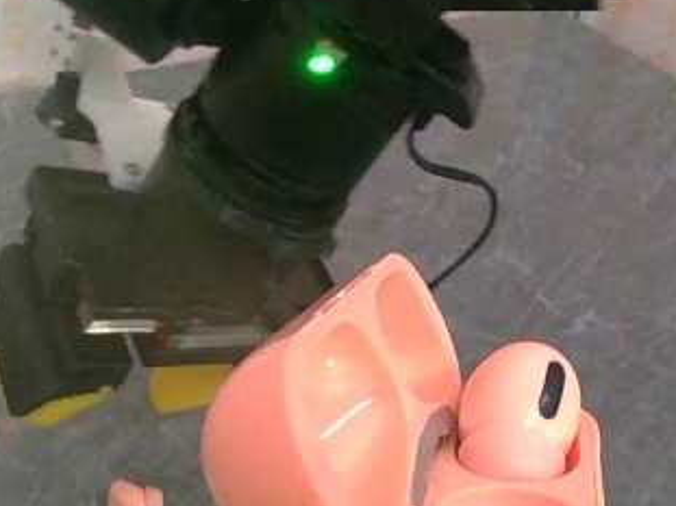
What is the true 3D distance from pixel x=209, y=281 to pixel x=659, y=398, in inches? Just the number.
11.4
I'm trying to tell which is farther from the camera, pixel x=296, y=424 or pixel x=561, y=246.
pixel x=561, y=246
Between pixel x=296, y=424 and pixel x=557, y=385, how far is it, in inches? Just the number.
1.8
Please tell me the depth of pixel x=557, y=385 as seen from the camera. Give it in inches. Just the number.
4.0
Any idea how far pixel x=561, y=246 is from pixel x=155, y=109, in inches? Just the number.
12.2
